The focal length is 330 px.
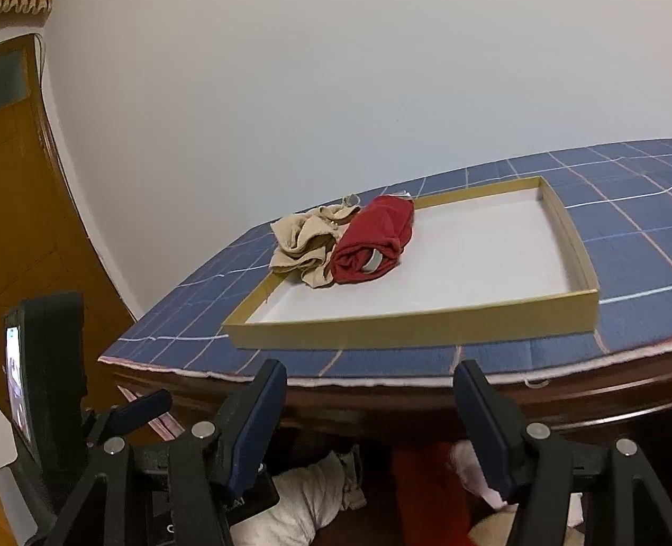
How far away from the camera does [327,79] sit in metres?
0.602

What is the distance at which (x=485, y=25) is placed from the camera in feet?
1.406

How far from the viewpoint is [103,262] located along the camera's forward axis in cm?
128.7

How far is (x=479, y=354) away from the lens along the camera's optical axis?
18.0 centimetres

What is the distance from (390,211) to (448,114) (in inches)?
13.76

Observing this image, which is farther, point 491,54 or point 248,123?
point 248,123

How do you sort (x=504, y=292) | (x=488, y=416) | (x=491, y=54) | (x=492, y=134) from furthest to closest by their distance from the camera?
(x=492, y=134) > (x=491, y=54) > (x=504, y=292) > (x=488, y=416)

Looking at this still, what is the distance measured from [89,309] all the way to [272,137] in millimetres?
1189

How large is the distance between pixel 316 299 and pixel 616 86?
26.49 inches

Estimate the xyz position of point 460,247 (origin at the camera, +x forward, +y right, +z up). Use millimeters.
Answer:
(312, 124, 26)

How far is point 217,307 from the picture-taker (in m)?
0.432

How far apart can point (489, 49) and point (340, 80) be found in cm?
30.7

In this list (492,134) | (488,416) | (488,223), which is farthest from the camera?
(492,134)

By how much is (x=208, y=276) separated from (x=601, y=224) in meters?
0.615

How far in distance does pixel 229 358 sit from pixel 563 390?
0.903 ft

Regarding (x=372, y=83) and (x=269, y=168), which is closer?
(x=372, y=83)

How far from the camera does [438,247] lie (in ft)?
1.075

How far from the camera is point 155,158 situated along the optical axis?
891 mm

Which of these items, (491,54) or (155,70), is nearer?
(491,54)

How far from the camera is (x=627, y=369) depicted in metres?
0.118

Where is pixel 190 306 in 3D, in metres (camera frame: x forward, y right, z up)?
(0.487, -0.235, -0.052)

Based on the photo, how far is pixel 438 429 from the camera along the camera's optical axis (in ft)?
0.593

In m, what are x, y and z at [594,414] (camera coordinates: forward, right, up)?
(0.128, 0.143, -0.080)
